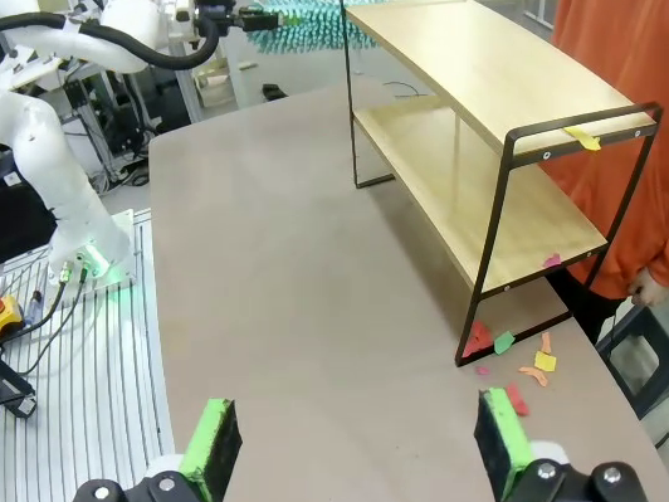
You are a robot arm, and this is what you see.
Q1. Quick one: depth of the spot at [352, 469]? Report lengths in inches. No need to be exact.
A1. 20 inches

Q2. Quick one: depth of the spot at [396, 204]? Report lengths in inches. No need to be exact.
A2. 31 inches

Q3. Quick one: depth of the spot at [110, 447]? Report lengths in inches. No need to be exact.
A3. 28 inches

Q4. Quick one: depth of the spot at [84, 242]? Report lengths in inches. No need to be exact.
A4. 35 inches

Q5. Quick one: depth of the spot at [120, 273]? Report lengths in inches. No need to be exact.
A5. 37 inches

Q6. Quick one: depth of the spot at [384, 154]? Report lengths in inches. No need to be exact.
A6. 25 inches

